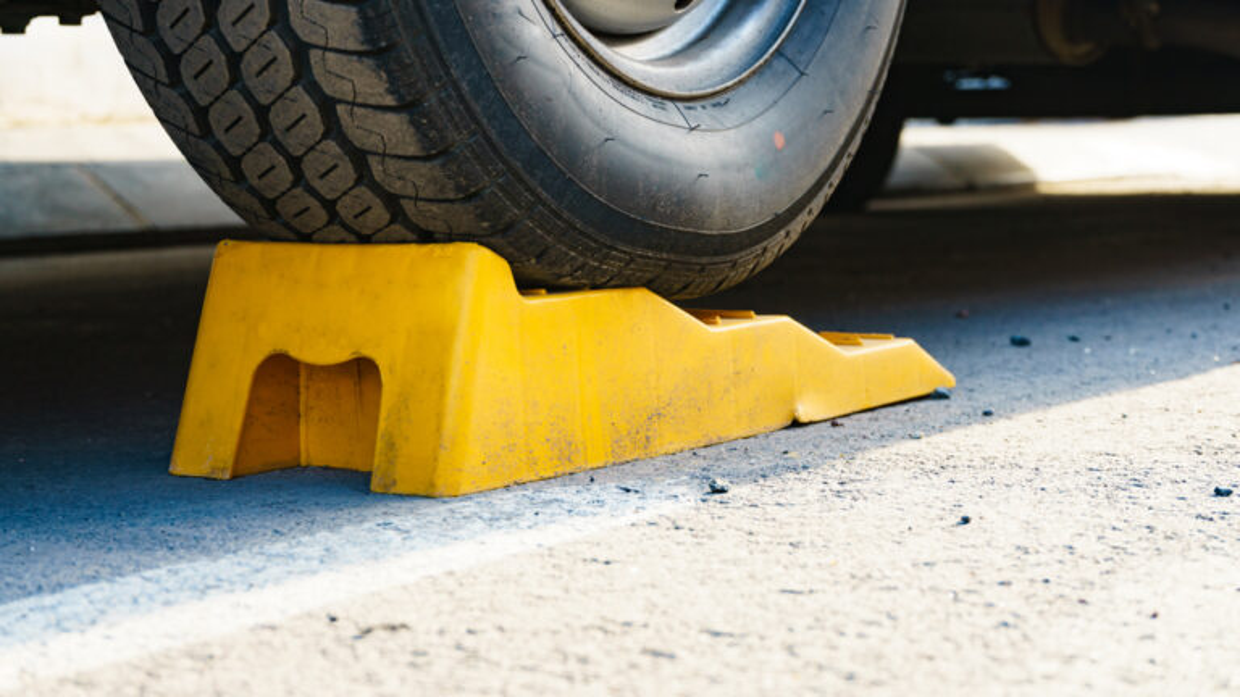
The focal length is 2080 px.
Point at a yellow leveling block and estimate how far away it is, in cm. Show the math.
Location: (494, 371)
Opposite edges: (197, 365), (953, 378)
Size in pixels = √((953 − 197)² + (378 − 365)²) = 756 px
Physical size ≈ 47.0 cm
Distance = focal length × physical size ÷ size in pixels = 2080 × 47.0 ÷ 756 = 129.3 cm
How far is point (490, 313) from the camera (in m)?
1.25
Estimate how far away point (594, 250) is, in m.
1.29
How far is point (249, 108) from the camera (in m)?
1.24
